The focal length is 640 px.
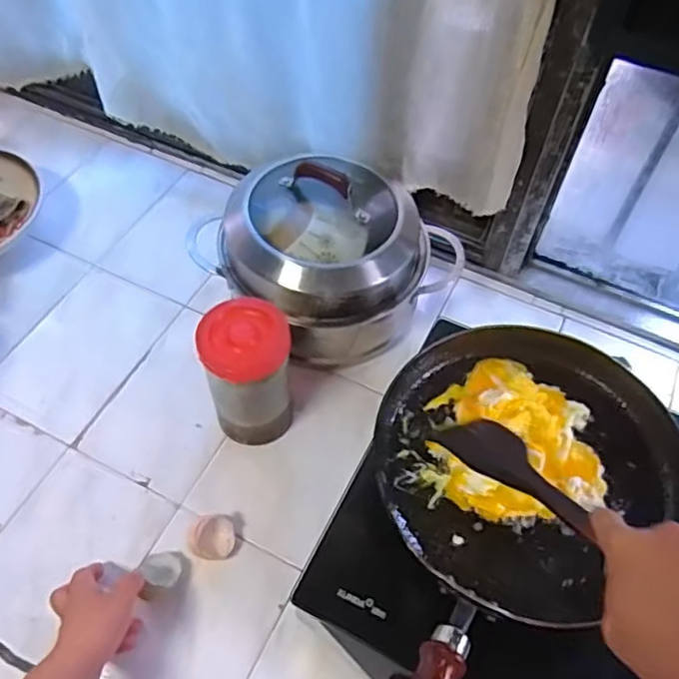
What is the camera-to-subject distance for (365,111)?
2.395 feet

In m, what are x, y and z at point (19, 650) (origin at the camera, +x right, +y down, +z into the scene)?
(-0.297, 0.289, 0.591)

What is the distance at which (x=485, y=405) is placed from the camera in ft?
2.025

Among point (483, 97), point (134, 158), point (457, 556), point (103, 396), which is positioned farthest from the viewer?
point (134, 158)

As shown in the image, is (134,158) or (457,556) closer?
(457,556)

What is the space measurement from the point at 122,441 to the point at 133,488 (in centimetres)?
5.9

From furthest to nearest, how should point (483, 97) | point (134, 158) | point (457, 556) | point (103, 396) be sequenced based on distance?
point (134, 158), point (103, 396), point (483, 97), point (457, 556)

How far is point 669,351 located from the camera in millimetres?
784

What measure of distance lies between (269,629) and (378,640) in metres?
0.119

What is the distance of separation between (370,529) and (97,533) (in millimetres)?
283

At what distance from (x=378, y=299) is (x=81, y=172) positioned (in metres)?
0.524

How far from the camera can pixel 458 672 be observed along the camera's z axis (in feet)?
1.396

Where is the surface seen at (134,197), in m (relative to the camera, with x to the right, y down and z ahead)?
(-0.296, -0.205, 0.916)

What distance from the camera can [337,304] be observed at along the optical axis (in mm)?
678

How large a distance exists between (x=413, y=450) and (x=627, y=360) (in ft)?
1.141

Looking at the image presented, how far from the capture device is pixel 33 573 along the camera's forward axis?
0.627 m

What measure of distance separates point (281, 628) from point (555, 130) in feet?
1.859

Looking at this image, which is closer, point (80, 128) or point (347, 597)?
point (347, 597)

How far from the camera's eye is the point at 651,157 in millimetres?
737

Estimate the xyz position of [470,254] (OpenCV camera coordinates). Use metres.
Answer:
(0.170, -0.111, 0.824)

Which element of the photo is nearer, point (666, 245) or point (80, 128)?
point (666, 245)

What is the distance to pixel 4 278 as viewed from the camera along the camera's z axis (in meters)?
0.803

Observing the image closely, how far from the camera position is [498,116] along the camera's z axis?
652 mm
